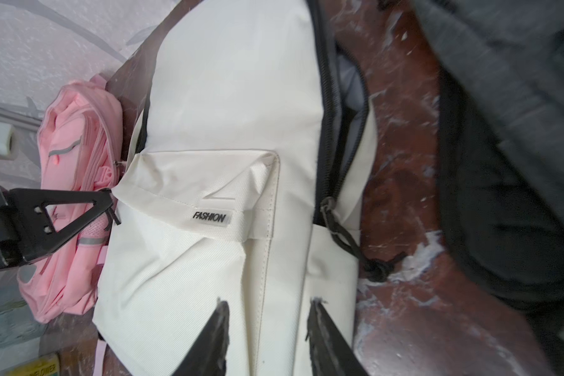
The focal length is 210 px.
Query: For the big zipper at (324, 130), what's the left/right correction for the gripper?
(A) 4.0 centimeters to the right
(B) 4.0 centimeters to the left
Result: A
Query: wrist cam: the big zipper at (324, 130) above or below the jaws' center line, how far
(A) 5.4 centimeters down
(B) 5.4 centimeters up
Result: B
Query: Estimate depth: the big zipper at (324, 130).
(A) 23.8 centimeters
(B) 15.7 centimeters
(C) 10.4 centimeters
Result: B
